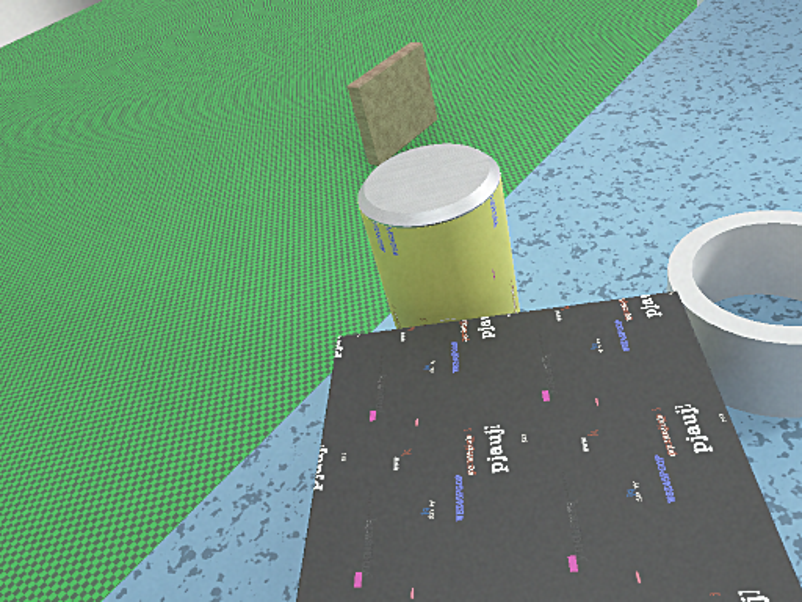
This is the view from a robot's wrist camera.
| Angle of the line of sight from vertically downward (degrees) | 51 degrees |
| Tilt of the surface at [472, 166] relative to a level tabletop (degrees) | 0 degrees |
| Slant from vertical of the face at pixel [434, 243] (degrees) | 0 degrees |
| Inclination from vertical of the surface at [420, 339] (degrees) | 90 degrees |
